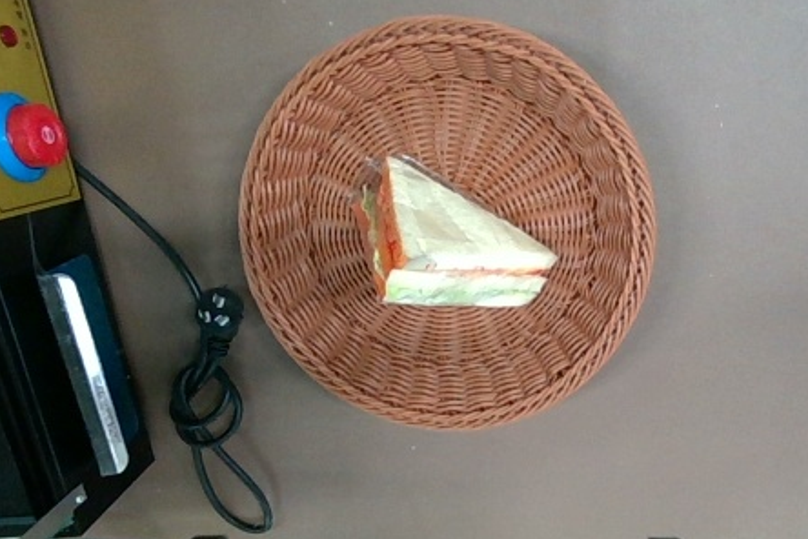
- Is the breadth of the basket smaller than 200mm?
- No.
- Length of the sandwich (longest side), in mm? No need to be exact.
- 137mm.
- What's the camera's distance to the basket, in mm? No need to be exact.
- 483mm.
